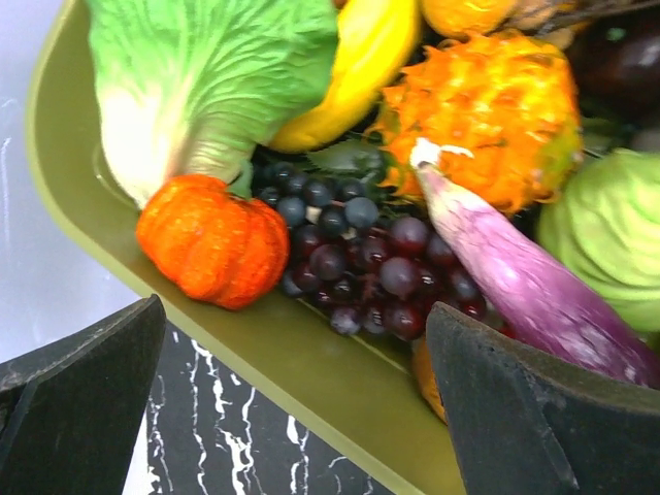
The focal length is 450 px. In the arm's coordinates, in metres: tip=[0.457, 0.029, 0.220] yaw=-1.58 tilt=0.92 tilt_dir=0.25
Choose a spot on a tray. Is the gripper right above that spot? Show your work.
Tray: at (335, 378)
Where the gripper would land: (359, 285)
Offset right in the picture ≈ -0.006 m
Offset up in the picture ≈ -0.045 m
Picture right, in the arm's axes = (cos(yaw), sin(yaw)) = (cos(-1.58), sin(-1.58)) = (-0.009, -1.000)
Picture up, in the arm's axes = (-sin(yaw), cos(yaw)) = (1.000, -0.009)
Move = offset right × picture right + offset up × picture up = -0.006 × (-0.009, -1.000) + (-0.045) × (1.000, -0.009) = (-0.045, 0.006) m
Target = tip + move = (0.457, 0.029) + (-0.045, 0.006) = (0.412, 0.035) m
Length of the move = √((-0.045)² + 0.006²) = 0.045 m
Lined up (within 0.02 m)? 0.045 ≥ 0.02, so no
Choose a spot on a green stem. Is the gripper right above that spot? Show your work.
Green stem: at (244, 179)
Where the gripper would land: (359, 285)
Offset right in the picture ≈ -0.056 m
Offset up in the picture ≈ 0.058 m
Picture right, in the arm's axes = (cos(yaw), sin(yaw)) = (cos(-1.58), sin(-1.58)) = (-0.009, -1.000)
Picture up, in the arm's axes = (-sin(yaw), cos(yaw)) = (1.000, -0.009)
Move = offset right × picture right + offset up × picture up = -0.056 × (-0.009, -1.000) + 0.058 × (1.000, -0.009) = (0.059, 0.055) m
Target = tip + move = (0.457, 0.029) + (0.059, 0.055) = (0.516, 0.084) m
Length of the move = √(0.059² + 0.055²) = 0.081 m
Lined up (within 0.02 m)? 0.081 ≥ 0.02, so no
